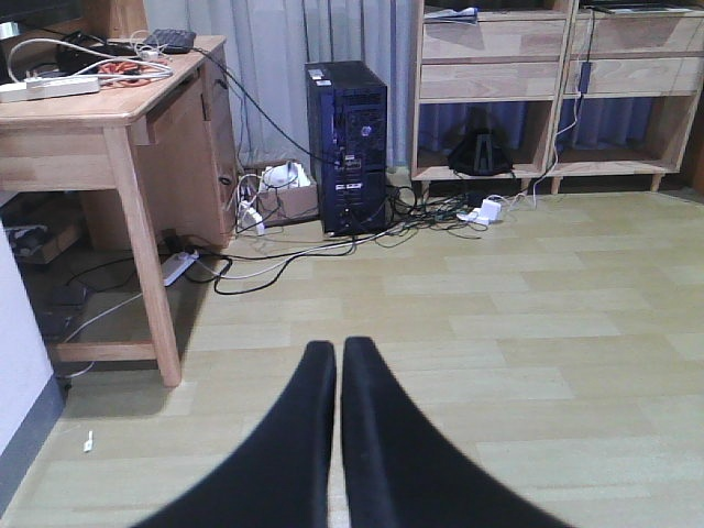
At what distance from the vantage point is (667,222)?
2.239m

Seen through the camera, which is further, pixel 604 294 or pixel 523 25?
pixel 523 25

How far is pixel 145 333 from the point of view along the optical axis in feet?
5.404

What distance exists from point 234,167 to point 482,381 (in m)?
1.338

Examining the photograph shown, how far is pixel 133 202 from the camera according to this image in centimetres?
120.7

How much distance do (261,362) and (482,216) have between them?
1192 millimetres

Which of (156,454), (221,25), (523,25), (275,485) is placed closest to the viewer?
(275,485)

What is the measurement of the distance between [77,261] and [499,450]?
159.7 centimetres

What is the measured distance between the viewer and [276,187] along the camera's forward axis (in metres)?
2.255

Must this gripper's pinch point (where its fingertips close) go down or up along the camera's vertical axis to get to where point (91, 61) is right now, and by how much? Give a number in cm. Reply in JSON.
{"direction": "up", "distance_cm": 48.2}

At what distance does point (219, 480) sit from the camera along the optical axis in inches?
2.70

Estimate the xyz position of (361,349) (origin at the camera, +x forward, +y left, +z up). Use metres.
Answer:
(0.113, -0.004, -0.022)

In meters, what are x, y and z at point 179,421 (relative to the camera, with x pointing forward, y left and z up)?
(1.331, 0.388, -0.438)

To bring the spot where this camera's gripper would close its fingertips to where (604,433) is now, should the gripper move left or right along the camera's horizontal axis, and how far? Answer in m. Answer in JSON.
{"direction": "right", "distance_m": 0.610}

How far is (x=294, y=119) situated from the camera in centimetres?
266.6

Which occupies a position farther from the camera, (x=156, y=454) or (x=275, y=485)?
(x=156, y=454)

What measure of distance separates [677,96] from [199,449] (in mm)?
2386

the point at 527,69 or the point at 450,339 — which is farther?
the point at 527,69

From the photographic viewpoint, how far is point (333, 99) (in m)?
1.926

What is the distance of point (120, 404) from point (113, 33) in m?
1.403

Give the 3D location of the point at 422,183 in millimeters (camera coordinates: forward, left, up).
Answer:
(2545, -387, 273)

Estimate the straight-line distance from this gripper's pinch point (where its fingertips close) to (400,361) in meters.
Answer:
1.433

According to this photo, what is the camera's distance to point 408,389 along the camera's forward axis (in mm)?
1411

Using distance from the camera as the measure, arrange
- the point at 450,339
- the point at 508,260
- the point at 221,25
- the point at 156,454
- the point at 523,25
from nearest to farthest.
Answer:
the point at 156,454, the point at 450,339, the point at 508,260, the point at 523,25, the point at 221,25

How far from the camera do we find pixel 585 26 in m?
2.136

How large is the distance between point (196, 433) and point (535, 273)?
123.9 centimetres

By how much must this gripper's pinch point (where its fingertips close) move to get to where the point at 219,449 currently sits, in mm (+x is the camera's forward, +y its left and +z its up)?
(1134, 276, -445)
